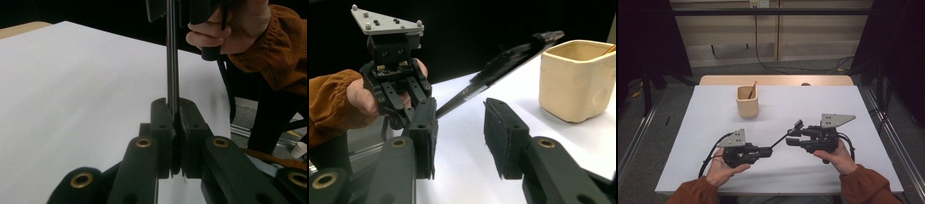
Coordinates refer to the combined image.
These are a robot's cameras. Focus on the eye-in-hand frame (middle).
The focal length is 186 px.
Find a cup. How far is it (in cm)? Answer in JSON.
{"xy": [576, 81], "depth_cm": 26.0}
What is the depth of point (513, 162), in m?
0.078
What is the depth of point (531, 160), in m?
0.068
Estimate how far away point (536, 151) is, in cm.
6.5
